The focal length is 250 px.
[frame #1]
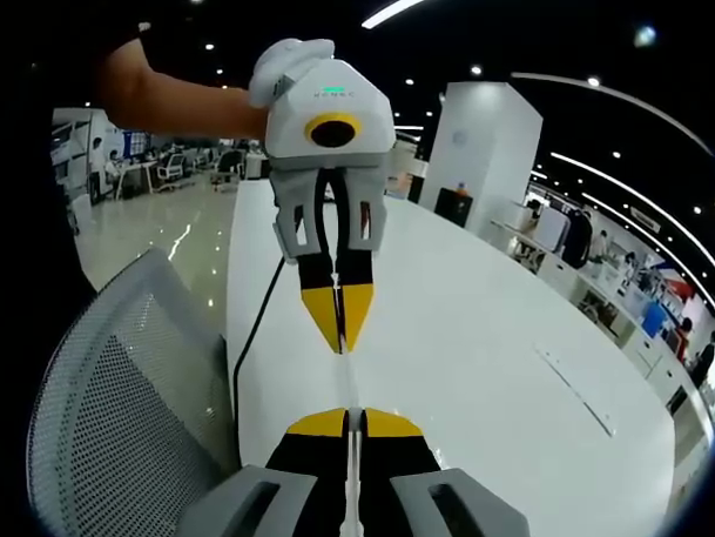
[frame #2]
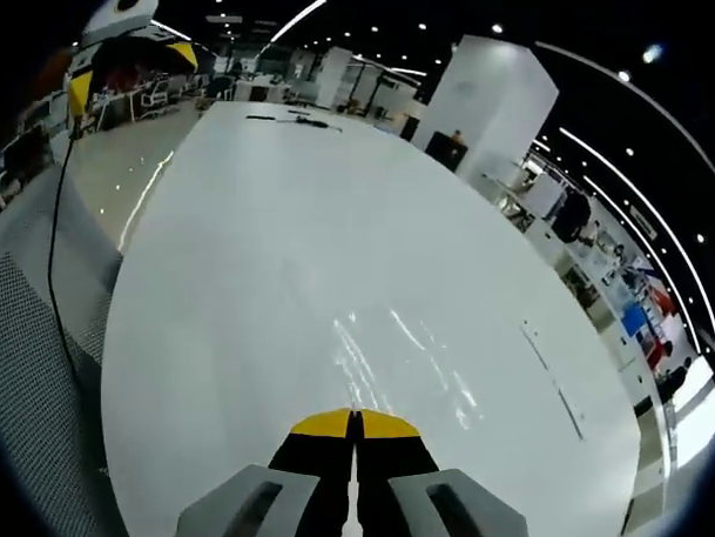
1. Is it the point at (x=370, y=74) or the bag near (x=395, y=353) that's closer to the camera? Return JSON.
{"value": "bag near (x=395, y=353)"}
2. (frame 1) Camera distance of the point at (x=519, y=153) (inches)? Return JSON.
{"value_in": 86.4}
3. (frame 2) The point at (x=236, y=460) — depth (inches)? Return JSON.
{"value_in": 4.9}
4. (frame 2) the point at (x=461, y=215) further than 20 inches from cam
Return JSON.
{"value": true}
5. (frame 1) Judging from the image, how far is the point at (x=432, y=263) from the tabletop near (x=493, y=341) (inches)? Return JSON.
{"value_in": 13.3}
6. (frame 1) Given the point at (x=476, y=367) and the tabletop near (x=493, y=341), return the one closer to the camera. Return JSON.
{"value": "point at (x=476, y=367)"}
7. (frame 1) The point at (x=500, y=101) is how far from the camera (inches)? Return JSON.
{"value_in": 74.9}
